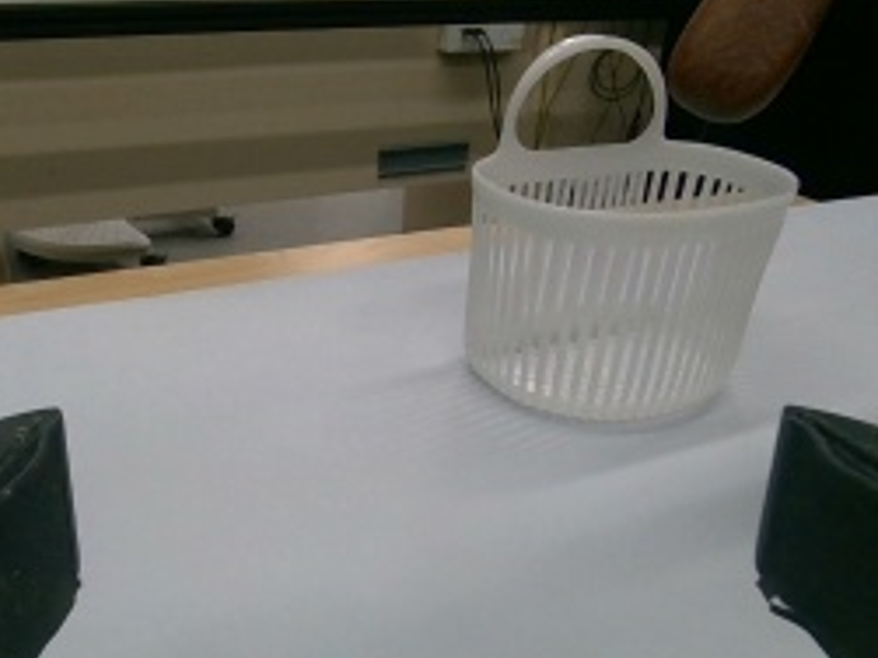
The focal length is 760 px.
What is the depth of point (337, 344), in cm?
38.4
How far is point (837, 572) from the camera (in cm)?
7.8
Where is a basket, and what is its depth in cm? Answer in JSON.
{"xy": [624, 229], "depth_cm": 27.4}
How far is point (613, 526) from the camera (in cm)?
26.8
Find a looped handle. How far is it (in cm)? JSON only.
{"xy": [582, 43], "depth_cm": 32.6}
